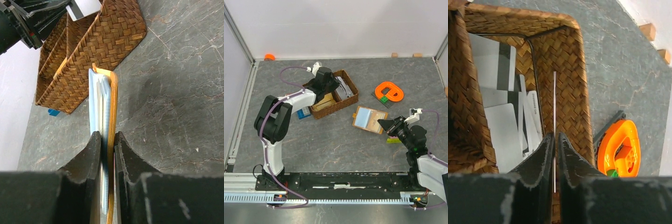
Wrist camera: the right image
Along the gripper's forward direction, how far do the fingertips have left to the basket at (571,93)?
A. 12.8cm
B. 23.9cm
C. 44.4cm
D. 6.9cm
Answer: D. 6.9cm
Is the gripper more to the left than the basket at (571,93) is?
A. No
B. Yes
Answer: B. Yes
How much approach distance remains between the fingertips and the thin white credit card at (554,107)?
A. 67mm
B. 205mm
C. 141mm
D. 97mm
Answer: A. 67mm
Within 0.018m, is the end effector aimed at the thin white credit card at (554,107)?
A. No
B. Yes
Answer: A. No
